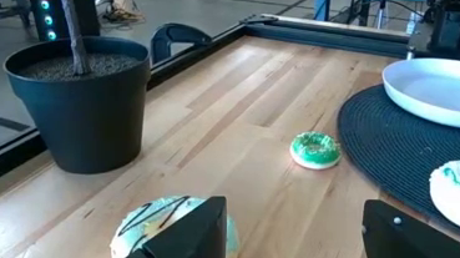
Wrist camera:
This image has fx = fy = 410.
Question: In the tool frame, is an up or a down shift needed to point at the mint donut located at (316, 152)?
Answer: Down.

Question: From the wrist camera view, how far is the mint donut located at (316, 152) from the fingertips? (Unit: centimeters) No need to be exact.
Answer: 28 cm.

